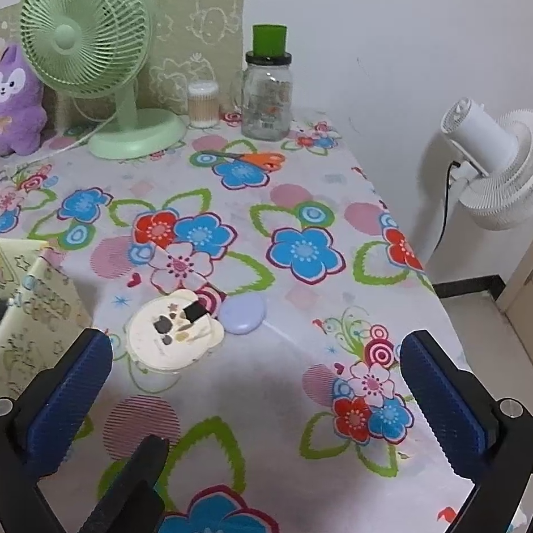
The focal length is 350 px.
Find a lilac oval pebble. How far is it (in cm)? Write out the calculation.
Position in the image: (240, 314)
Opposite edges: (218, 320), (265, 308)
Apparent size = √((265 - 218)² + (320 - 308)²) = 49 px
Real size ≈ 4.2 cm
Depth = focal length × real size / apparent size = 350 × 4.2 / 49 = 30.0 cm
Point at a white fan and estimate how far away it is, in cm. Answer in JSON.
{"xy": [514, 166], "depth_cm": 53.6}
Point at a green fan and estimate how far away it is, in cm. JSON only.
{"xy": [86, 28], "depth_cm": 34.0}
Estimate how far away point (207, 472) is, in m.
0.195
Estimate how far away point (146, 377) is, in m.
0.249
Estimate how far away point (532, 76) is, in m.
0.621
